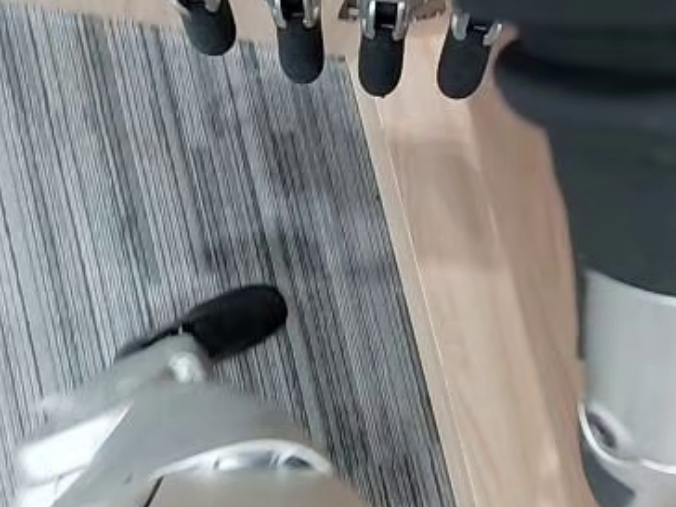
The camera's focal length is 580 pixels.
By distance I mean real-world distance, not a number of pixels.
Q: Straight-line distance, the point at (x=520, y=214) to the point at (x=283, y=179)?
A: 28.4 cm.
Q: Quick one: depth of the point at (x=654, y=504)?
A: 8.6 cm.
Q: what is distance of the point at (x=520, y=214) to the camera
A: 68.3 cm.
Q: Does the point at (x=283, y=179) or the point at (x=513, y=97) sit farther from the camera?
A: The point at (x=283, y=179).
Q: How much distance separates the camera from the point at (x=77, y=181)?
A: 63.7 cm.
